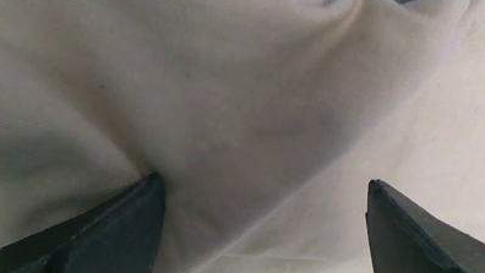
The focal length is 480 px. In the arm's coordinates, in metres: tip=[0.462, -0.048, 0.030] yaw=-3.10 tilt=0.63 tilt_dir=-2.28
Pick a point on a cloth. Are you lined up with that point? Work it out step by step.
Cloth: pixel (259, 55)
Going straight down, the gripper lands at: (243, 167)
Offset right in the picture ~ 0.007 m
Offset up in the picture ~ 0.038 m
Picture right, in the arm's axes = (cos(yaw), sin(yaw)) = (cos(-3.10), sin(-3.10)) = (-0.999, -0.042)
Picture up, in the arm's axes = (-sin(yaw), cos(yaw)) = (0.042, -0.999)
Move = offset right * picture right + offset up * picture up = 0.007 * (-0.999, -0.042) + 0.038 * (0.042, -0.999) = (-0.005, -0.038) m
Goal = tip + move = (0.462, -0.048) + (-0.005, -0.038) = (0.457, -0.086) m
Distance to move = sqrt((-0.005)**2 + (-0.038)**2) = 0.038 m
Lined up (within 0.02 m)? 0.038 >= 0.02, so no
